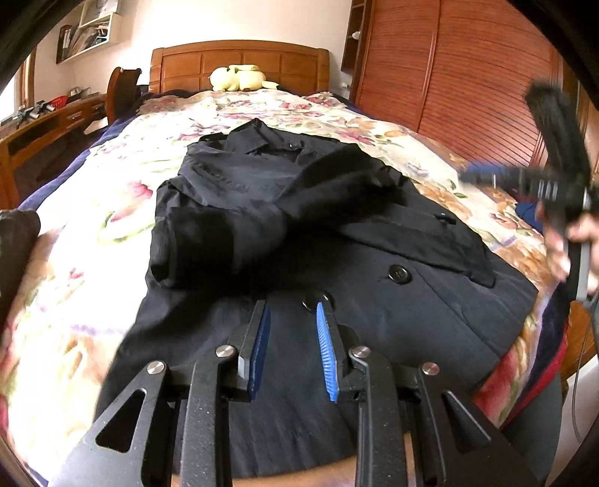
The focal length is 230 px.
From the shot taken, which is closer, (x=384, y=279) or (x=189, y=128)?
(x=384, y=279)

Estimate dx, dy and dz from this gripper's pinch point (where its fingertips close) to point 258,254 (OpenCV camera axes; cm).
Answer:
(-3.0, -3.3, 6.9)

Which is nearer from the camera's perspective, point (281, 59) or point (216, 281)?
point (216, 281)

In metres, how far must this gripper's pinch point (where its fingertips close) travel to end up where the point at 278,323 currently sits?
0.053

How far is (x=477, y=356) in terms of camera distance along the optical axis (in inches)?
5.19

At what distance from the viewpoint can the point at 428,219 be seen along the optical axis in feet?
1.011

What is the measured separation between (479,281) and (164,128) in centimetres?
101.9

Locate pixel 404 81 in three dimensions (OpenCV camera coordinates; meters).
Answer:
(0.646, -0.989, 0.967)

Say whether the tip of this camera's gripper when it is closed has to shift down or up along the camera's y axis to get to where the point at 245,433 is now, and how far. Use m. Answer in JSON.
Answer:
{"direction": "down", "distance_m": 0.067}

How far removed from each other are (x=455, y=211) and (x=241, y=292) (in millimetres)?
471

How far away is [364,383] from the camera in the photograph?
0.211 ft

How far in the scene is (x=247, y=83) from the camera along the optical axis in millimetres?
1242

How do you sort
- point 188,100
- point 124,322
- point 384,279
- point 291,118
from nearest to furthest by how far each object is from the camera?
point 124,322
point 384,279
point 291,118
point 188,100

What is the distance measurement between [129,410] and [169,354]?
10.2cm

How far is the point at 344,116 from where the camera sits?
3.136 ft

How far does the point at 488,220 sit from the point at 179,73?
2.003 metres

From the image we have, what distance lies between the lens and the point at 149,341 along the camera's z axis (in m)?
0.140

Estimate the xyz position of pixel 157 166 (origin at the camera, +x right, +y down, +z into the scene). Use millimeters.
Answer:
(-291, -182, 411)

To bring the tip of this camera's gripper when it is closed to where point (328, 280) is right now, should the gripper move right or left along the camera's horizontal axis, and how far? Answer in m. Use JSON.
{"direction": "right", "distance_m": 0.033}

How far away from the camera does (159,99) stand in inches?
43.47

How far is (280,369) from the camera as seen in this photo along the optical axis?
5.66 inches

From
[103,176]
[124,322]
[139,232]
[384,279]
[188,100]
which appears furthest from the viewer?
[188,100]

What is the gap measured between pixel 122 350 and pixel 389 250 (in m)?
0.281

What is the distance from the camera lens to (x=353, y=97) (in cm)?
144.7

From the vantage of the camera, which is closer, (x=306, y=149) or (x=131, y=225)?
(x=131, y=225)

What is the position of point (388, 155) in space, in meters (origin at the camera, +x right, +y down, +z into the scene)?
(0.290, -0.295, 0.626)

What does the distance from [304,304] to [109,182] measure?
46.4 cm
